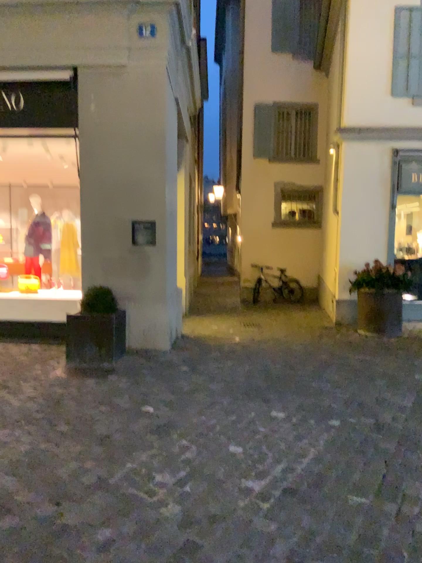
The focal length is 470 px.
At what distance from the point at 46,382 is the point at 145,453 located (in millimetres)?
1708

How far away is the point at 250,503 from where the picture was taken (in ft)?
7.25

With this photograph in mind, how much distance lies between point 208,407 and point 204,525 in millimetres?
1551

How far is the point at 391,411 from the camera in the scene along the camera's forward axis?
3.59 m

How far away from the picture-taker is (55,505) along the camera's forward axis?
2.20 m

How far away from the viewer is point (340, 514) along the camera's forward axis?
215 cm

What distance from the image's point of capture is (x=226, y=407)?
360 cm

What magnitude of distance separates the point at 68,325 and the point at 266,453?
2.93m

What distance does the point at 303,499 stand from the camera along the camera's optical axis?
2264 millimetres

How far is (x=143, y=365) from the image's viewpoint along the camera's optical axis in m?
4.77

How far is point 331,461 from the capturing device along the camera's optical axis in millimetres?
2678

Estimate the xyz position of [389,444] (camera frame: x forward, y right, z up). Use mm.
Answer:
(2971, 1135, -1071)

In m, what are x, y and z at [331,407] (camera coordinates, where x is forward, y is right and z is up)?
(3.67, 0.96, -1.03)

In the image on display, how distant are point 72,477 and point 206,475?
2.31ft

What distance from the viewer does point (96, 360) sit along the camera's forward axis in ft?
15.7

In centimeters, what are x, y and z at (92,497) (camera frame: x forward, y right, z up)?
(227, -57, -107)
